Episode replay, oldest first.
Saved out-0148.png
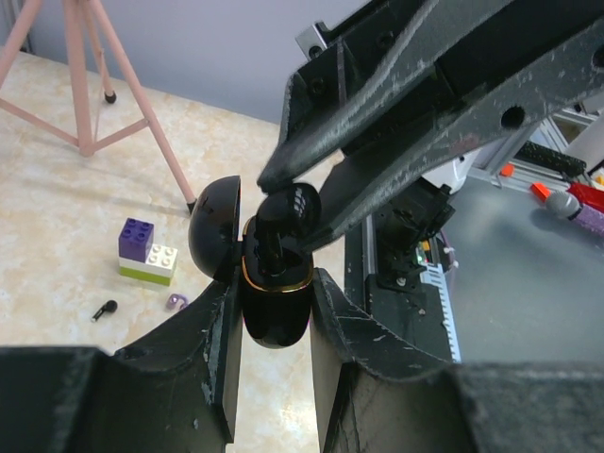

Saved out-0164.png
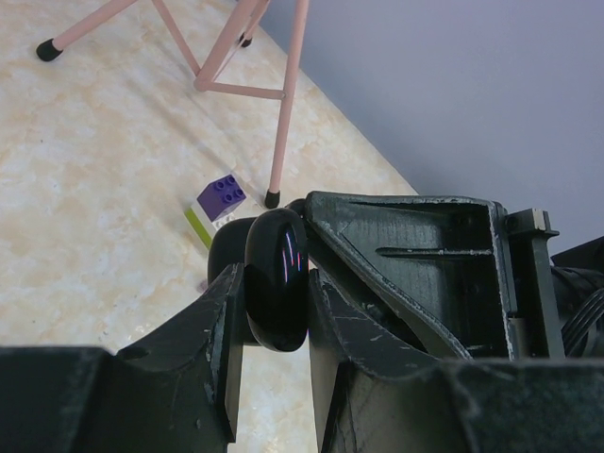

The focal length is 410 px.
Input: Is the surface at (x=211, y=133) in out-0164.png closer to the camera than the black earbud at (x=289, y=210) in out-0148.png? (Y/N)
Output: N
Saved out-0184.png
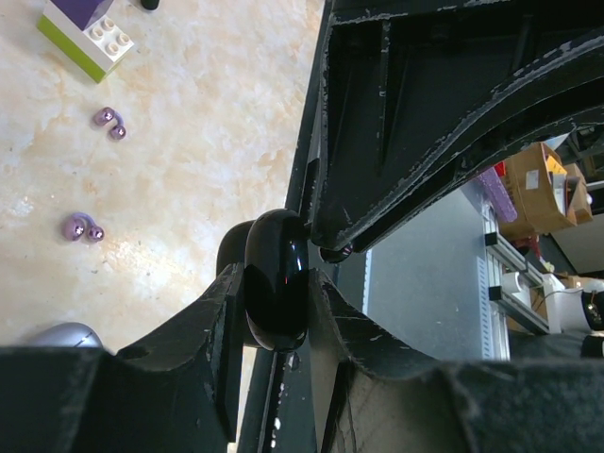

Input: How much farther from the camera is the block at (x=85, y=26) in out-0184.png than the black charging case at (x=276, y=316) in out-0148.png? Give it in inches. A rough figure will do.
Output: 8 in
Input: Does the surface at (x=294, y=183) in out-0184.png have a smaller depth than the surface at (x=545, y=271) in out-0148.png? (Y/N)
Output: Y
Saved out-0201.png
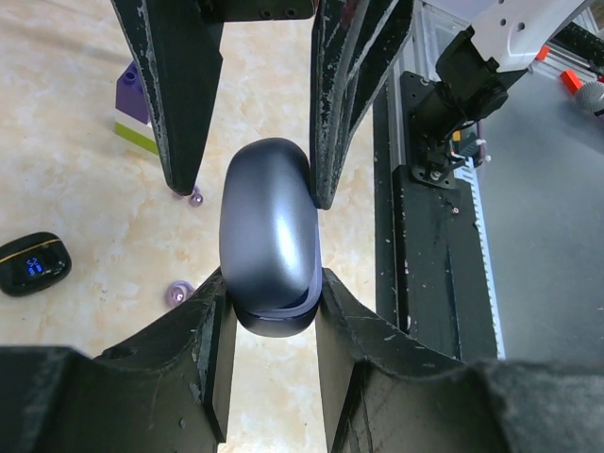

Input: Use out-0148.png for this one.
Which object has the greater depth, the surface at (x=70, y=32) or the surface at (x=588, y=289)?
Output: the surface at (x=588, y=289)
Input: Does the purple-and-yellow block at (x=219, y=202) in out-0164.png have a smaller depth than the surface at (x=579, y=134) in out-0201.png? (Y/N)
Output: Y
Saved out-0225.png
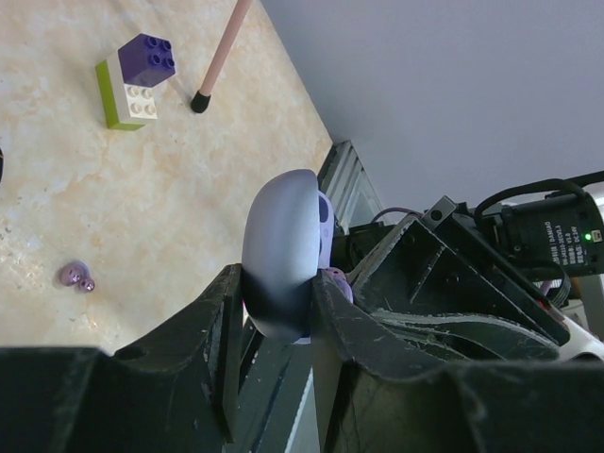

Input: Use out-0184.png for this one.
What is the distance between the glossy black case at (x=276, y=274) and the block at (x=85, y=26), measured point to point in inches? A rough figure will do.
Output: roughly 12 in
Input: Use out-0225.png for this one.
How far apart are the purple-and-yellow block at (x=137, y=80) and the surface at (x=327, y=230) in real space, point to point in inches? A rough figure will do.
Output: roughly 12 in
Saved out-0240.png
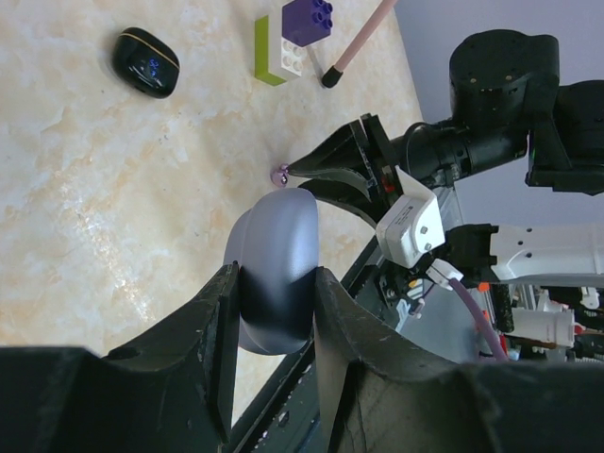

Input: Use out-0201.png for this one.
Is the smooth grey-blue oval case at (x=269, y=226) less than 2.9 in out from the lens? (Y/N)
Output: N
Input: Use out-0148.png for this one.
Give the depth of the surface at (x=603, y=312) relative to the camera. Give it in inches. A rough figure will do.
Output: roughly 28 in
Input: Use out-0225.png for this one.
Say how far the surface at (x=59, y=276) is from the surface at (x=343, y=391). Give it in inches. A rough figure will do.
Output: roughly 13 in
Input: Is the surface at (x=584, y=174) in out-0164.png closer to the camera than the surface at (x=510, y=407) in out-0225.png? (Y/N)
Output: N
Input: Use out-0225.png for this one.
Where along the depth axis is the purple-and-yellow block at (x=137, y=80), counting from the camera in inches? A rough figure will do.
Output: roughly 15 in
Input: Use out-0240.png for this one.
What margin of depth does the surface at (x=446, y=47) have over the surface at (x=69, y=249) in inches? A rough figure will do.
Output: roughly 20 in
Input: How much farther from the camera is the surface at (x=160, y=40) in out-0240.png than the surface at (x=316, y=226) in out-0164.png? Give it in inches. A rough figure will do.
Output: 6 in
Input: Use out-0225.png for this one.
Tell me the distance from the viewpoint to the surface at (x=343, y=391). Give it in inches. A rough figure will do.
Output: roughly 3 in
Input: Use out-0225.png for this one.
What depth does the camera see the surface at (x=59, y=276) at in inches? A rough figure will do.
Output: roughly 13 in
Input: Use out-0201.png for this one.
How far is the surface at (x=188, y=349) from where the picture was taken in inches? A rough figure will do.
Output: roughly 3 in
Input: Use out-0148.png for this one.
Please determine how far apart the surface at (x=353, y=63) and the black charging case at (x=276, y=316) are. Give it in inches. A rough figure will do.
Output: roughly 4 in
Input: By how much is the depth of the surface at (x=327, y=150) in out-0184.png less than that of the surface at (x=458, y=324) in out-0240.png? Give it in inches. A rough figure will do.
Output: 29 in
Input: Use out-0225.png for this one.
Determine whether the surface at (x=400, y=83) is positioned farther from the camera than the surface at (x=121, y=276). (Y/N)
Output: Y
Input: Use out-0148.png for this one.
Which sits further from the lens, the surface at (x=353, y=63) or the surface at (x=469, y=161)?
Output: the surface at (x=469, y=161)
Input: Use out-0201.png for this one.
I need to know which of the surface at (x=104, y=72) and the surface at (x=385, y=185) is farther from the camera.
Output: the surface at (x=385, y=185)
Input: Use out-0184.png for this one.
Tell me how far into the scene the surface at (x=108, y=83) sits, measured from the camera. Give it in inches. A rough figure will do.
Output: roughly 14 in
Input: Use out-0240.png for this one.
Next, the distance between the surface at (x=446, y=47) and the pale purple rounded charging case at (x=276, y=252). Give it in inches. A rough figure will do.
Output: roughly 30 in
